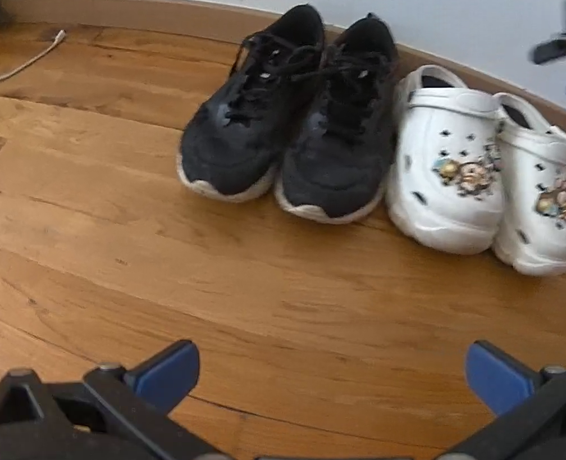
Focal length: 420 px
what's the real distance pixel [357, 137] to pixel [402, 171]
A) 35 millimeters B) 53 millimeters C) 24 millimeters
B
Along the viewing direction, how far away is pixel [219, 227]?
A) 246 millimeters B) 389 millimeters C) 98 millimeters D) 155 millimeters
B
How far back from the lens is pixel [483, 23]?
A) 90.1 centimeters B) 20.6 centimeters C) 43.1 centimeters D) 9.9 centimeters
C
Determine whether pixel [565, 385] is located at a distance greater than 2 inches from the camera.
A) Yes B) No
A
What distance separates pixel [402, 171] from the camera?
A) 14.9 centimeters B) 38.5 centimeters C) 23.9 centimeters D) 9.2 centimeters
B
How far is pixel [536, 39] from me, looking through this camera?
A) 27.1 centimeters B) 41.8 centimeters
B
